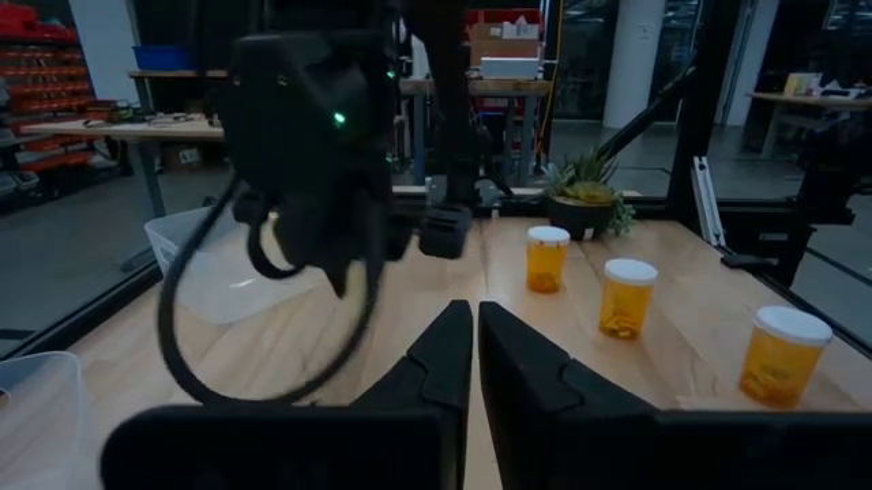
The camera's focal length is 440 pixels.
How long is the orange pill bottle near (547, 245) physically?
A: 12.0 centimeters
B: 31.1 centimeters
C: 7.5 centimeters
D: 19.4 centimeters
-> C
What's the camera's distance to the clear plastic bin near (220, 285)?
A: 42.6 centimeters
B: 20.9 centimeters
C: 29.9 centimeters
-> A
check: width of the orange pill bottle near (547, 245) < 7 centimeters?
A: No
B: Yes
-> B
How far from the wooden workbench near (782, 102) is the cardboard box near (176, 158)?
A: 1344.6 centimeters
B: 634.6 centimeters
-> B
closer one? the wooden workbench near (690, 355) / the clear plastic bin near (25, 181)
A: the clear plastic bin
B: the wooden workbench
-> B
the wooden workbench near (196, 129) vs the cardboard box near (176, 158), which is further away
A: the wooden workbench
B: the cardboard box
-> B
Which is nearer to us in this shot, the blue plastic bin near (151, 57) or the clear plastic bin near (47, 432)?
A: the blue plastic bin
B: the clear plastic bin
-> B
